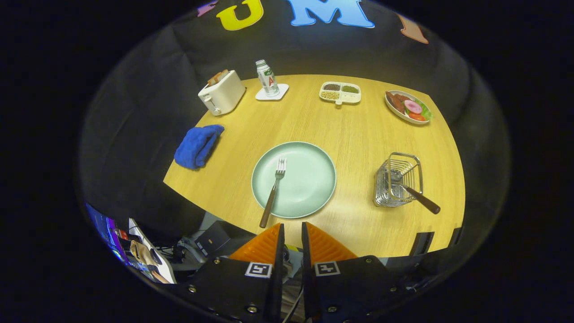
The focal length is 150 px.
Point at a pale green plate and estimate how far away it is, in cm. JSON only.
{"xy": [309, 188], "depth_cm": 34.1}
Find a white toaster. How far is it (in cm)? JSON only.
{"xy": [222, 91], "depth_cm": 49.0}
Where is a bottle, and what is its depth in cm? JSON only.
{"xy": [267, 78], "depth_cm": 47.8}
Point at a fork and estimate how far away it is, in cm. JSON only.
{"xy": [273, 190], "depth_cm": 32.9}
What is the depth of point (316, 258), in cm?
8.1
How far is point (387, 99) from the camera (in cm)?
40.9
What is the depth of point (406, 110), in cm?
37.1
